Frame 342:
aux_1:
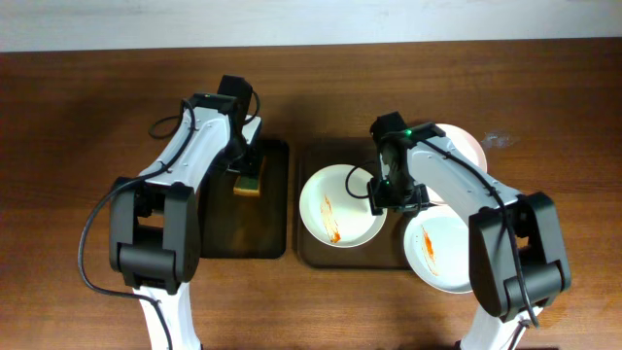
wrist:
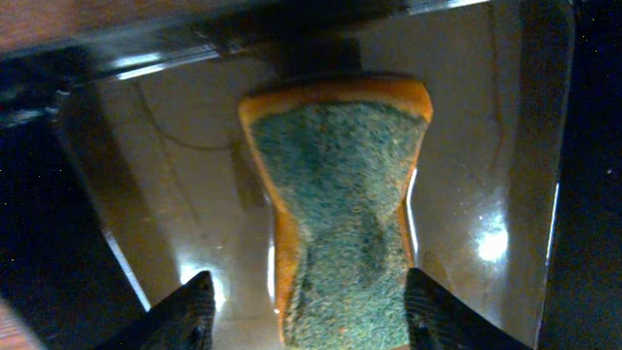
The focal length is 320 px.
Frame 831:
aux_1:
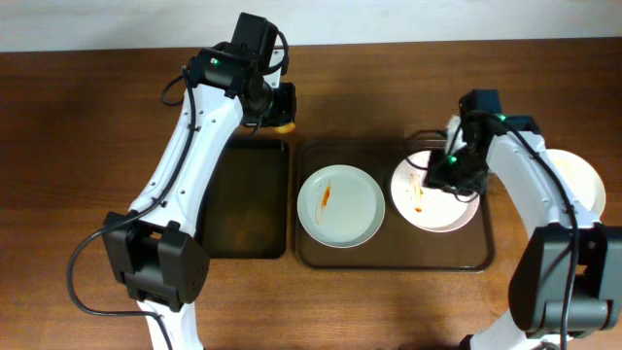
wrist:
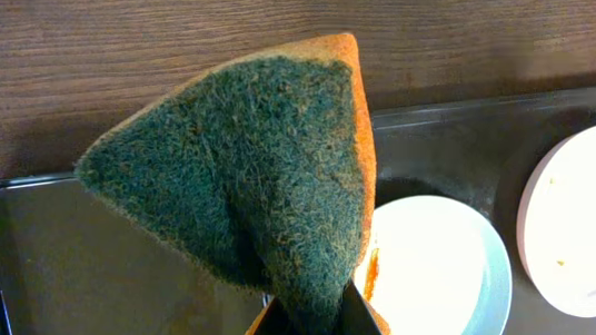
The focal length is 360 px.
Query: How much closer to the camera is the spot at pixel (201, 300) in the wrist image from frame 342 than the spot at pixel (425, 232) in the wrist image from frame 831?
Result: 22.8cm
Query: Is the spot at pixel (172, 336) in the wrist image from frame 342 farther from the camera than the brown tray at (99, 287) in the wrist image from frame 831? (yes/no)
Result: no
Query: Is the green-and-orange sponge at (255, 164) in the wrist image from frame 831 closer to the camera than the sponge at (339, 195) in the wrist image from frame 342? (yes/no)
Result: yes
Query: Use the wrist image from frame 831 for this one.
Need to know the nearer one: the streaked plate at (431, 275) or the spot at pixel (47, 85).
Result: the spot at pixel (47, 85)
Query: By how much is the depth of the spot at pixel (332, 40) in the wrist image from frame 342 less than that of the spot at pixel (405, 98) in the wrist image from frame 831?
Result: 19.9cm
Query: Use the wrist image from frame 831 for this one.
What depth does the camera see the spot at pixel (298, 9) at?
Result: about 27.7cm
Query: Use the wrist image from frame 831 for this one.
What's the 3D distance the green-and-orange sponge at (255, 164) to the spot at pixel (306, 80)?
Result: about 2.0cm
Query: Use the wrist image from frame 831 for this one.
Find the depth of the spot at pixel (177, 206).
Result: about 7.7cm
